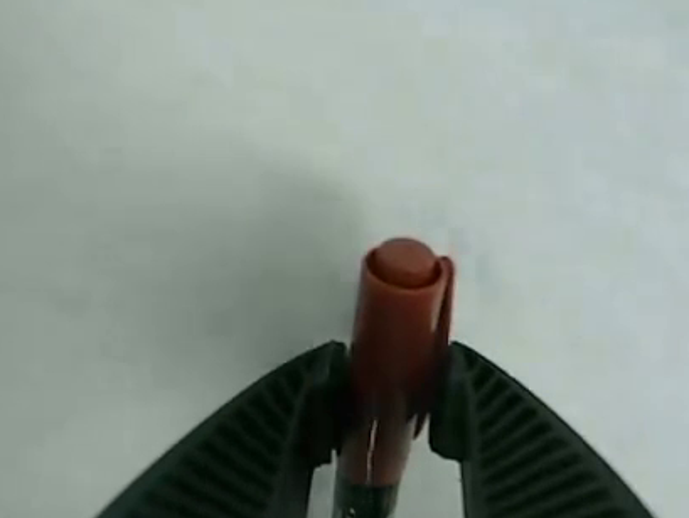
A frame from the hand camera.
### Depth of the surface at (251, 70) from the viewer?
[A] 23.8 cm [B] 12.5 cm [C] 6.5 cm
[B] 12.5 cm

### What depth would a depth sensor at the camera report for the pen seen at (398, 323)?
[A] 11.7 cm [B] 21.5 cm [C] 6.4 cm
[A] 11.7 cm

### what depth is the surface at (93, 323) at
[A] 7.0 cm [B] 15.4 cm [C] 3.2 cm [D] 1.5 cm
[B] 15.4 cm

### Determine the additional camera distance of the surface at (544, 355) over the surface at (445, 409).
[A] 3.2 cm [B] 14.6 cm [C] 6.8 cm
[A] 3.2 cm

### Is the surface at (181, 517) more distant from the camera than 4 cm?
[A] Yes [B] No
[A] Yes

### what is distance between the surface at (41, 22) and the pen seen at (398, 323)
[A] 7.4 cm [B] 11.7 cm
[A] 7.4 cm

### Which lies at the greater depth: the surface at (221, 328) or the surface at (41, 22)?
[A] the surface at (41, 22) [B] the surface at (221, 328)
[B] the surface at (221, 328)

